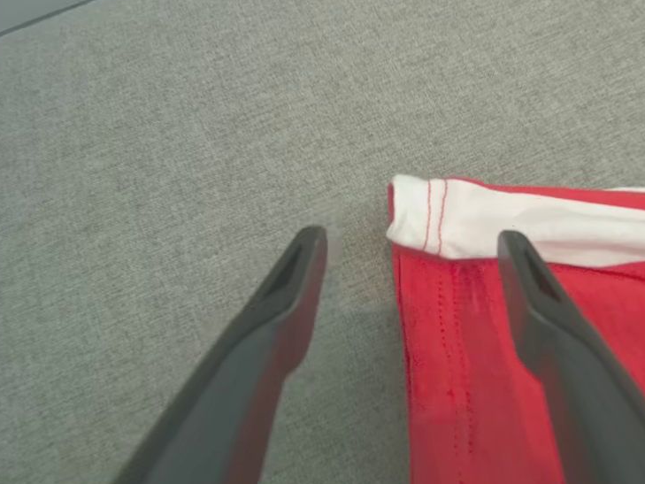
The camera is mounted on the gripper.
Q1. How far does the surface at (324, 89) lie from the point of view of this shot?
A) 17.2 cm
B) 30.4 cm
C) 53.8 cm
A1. A

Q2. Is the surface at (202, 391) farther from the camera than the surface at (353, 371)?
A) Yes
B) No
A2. B

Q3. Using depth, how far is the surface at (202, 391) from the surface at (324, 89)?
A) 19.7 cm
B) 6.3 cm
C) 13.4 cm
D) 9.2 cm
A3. C

